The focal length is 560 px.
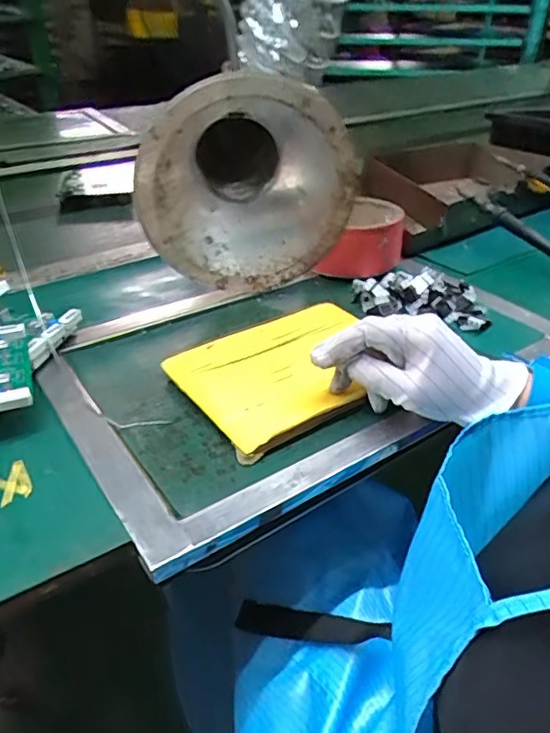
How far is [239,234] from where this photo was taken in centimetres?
64.0

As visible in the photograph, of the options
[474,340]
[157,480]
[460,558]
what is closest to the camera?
[460,558]

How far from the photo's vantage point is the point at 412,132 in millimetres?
1435

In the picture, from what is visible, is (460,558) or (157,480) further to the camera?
(157,480)

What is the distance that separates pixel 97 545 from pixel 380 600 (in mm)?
240

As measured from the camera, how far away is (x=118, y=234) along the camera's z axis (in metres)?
0.76

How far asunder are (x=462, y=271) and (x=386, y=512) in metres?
0.31

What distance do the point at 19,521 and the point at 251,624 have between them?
0.22 meters

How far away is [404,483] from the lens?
592 millimetres

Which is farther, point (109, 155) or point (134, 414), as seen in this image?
point (109, 155)

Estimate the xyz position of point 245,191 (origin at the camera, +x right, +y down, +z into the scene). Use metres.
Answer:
(-0.036, -0.210, 0.669)

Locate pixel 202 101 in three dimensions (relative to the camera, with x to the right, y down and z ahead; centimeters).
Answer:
(-6.4, -23.4, 49.1)

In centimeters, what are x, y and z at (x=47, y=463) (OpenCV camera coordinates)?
(-16.4, 6.9, 39.9)

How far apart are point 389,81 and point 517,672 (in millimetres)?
2781

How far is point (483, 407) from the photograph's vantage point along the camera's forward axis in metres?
0.41

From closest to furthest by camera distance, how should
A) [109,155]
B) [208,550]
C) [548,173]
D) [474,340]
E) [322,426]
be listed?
[208,550] < [322,426] < [474,340] < [548,173] < [109,155]

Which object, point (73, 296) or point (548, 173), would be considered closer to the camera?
point (73, 296)

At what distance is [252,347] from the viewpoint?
51.1cm

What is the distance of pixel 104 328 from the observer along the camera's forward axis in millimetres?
560

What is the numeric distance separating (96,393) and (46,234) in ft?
1.38

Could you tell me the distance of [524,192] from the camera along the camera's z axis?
0.86 meters

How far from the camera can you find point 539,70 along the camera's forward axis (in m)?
2.21

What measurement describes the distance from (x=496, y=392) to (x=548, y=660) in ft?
0.89
